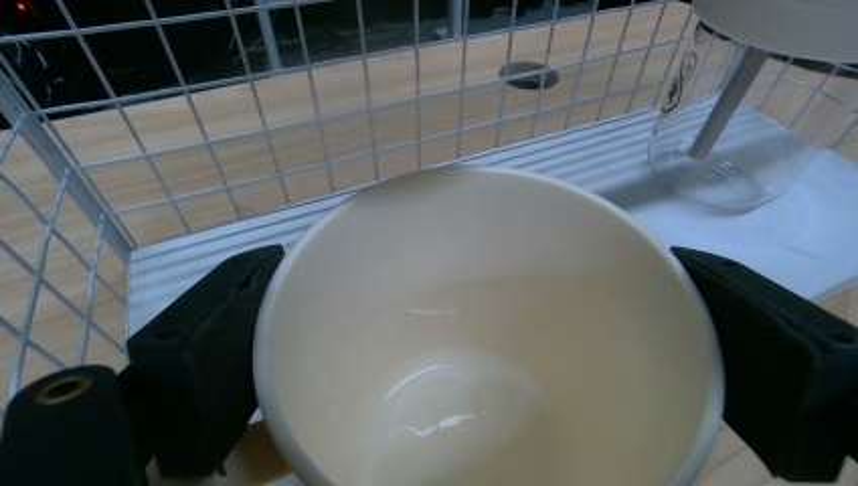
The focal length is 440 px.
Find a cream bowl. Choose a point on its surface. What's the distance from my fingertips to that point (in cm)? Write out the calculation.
Where the fingertips would meet: pixel (466, 272), depth ≈ 11.4 cm
Cream bowl: pixel (486, 335), depth ≈ 11.5 cm
Ahead = object depth - fingertip depth = 11.5 - 11.4 = 0.1 cm
Right of the fingertips ≈ 0.5 cm
Down from the fingertips ≈ 1.7 cm
Distance = sqrt(ahead^2 + right^2 + down^2) = sqrt(0.1^2 + 0.5^2 + 1.7^2) = 1.8 cm
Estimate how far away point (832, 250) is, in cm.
21.3
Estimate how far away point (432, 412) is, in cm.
10.5
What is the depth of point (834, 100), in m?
0.180
